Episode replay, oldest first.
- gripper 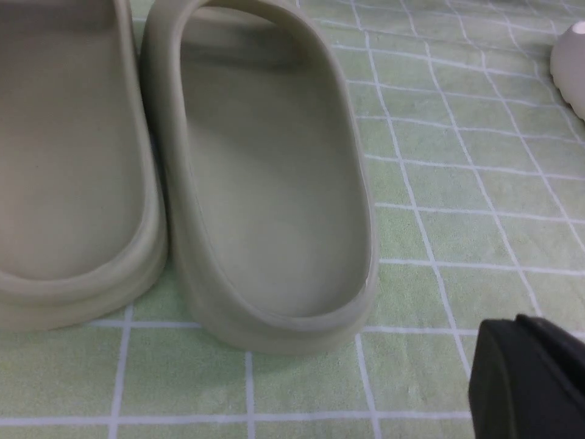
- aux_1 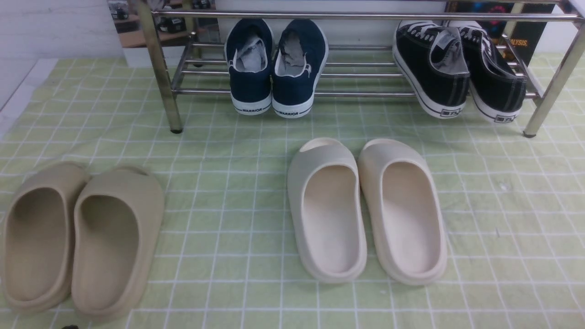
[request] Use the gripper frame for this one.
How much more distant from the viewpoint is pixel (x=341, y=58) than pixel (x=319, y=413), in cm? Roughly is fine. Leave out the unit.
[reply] 19
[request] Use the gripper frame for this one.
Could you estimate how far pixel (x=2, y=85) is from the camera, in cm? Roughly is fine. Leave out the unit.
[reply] 27
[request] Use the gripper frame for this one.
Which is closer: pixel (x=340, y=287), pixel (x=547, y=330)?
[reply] pixel (x=547, y=330)
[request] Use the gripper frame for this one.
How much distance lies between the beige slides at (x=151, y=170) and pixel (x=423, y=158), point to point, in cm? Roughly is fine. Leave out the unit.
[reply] 17
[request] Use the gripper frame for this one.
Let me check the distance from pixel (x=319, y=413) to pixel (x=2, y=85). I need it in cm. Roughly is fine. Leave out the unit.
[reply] 21
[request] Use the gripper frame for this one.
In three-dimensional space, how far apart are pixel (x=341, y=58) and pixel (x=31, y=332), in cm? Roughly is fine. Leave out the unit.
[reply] 28
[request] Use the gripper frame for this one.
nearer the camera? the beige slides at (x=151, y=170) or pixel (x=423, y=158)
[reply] beige slides at (x=151, y=170)
